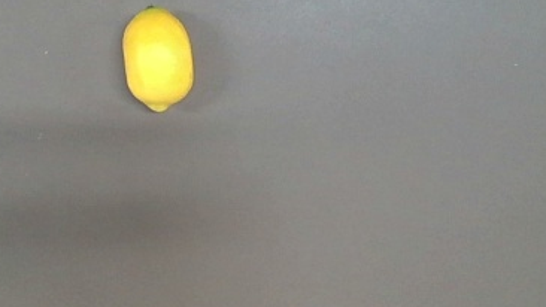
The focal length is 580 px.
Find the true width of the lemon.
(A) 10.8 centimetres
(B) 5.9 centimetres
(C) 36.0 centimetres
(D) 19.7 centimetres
B
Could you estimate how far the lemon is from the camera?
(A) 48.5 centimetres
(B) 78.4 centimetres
A
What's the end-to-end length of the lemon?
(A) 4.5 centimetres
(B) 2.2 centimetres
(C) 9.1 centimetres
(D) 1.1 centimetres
C
